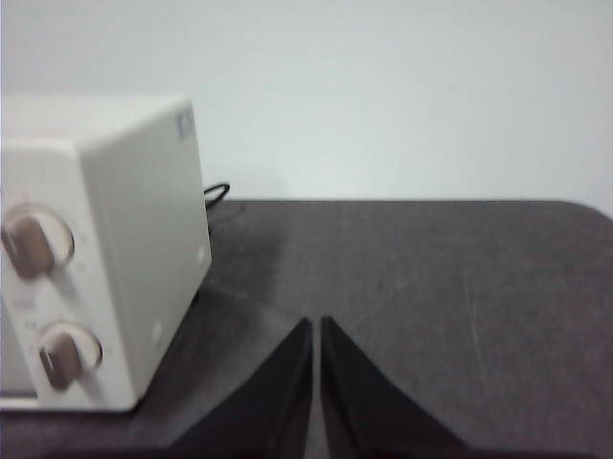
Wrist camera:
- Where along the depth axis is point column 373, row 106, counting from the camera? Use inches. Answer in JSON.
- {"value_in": 26.8}
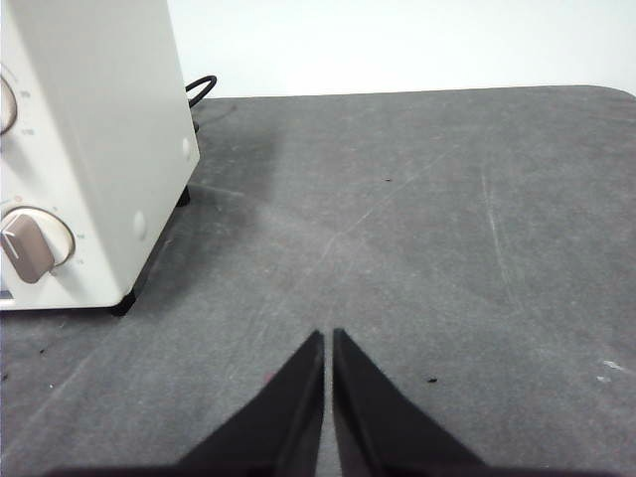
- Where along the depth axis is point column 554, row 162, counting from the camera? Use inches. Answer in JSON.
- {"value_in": 18.5}
